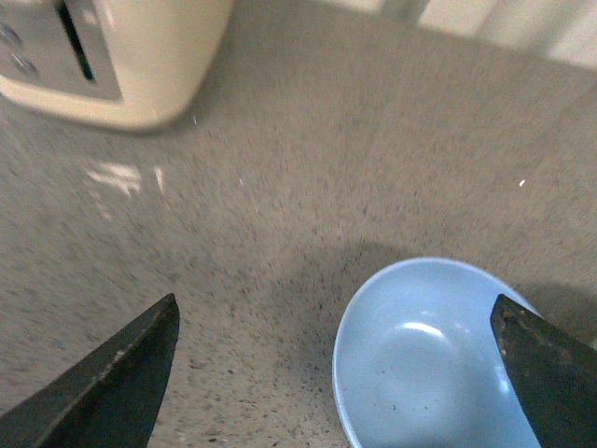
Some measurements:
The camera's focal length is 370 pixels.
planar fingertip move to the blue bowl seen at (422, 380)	right 6.8 cm / down 12.6 cm
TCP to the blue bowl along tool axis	7.4 cm
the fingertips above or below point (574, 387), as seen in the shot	above
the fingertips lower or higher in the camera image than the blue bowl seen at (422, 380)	higher
